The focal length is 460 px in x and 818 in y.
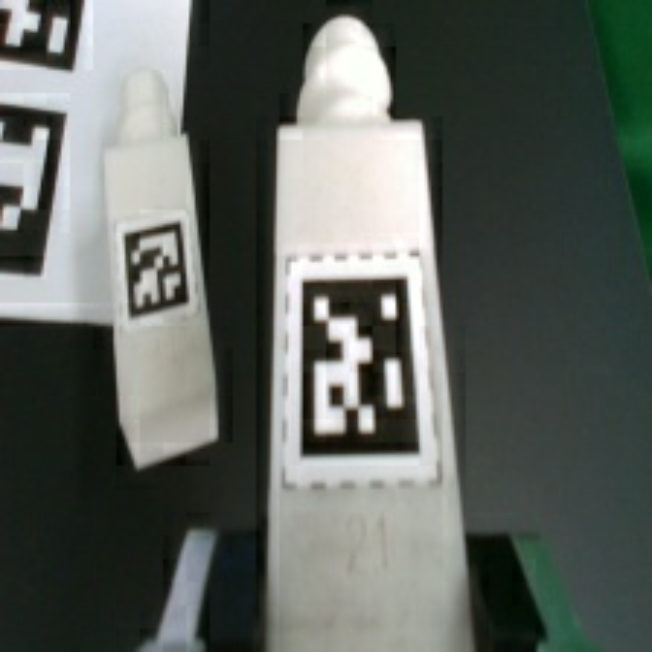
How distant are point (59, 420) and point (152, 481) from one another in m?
0.037

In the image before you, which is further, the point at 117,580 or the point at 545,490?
the point at 545,490

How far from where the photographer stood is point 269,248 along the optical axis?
208 mm

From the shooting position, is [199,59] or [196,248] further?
[199,59]

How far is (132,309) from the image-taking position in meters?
0.158

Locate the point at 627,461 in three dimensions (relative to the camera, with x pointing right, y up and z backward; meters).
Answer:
(0.137, -0.037, -0.213)

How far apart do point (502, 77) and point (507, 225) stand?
5.9 cm

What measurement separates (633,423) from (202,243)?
206 millimetres

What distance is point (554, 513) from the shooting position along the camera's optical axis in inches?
7.85

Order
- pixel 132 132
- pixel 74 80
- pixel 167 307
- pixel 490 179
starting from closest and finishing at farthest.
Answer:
pixel 167 307, pixel 132 132, pixel 74 80, pixel 490 179

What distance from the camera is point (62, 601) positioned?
0.157 metres

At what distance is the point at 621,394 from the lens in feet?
0.729

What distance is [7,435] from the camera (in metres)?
0.166

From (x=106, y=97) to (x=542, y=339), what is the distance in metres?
0.214

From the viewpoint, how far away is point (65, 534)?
0.162 m

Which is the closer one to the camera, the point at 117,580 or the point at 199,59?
the point at 117,580

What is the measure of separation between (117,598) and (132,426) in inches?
1.46

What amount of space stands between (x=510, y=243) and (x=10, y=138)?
23.1 cm

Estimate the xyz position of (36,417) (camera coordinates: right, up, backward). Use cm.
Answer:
(-10.8, -2.0, -17.0)

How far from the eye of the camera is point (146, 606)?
16.1 cm

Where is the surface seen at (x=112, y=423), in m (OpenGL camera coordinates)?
(-0.083, -0.022, -0.175)

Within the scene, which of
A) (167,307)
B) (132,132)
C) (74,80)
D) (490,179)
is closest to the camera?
(167,307)

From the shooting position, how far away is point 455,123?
0.811 ft
